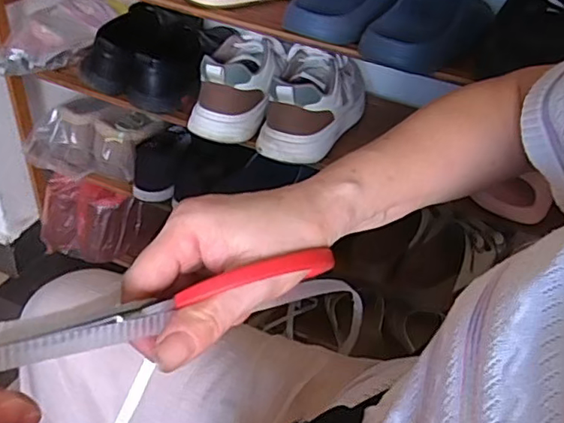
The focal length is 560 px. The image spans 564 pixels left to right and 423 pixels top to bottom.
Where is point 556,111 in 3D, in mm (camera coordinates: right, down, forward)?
(161, -58, 307)

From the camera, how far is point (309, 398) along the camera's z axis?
1.473 feet

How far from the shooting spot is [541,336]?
222mm

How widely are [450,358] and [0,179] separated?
93.3 centimetres

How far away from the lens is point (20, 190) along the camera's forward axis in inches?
40.66

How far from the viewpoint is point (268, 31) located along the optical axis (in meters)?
0.672

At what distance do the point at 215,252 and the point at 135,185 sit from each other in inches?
26.83

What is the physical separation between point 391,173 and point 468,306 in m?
0.092

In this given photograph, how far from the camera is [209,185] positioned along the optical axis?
88.8cm

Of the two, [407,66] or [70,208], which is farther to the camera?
[70,208]

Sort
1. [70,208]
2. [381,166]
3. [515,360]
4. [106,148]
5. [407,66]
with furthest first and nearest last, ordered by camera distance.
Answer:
[70,208], [106,148], [407,66], [381,166], [515,360]

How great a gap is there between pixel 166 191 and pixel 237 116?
0.768ft

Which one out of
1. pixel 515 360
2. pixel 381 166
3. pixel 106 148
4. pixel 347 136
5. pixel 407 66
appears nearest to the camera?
pixel 515 360

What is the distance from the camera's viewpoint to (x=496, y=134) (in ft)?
1.139

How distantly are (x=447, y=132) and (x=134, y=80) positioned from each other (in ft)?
1.914

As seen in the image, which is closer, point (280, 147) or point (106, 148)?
point (280, 147)

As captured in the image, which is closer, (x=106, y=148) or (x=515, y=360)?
(x=515, y=360)

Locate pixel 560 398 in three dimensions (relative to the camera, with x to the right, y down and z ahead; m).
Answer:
(0.102, 0.069, 0.201)

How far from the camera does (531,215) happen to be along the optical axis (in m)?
0.657

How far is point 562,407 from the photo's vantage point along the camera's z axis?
19.9cm

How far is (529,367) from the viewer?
0.217m

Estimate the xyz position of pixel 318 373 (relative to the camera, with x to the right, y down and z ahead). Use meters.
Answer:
(0.032, 0.130, 0.469)

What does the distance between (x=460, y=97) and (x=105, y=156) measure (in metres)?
0.701
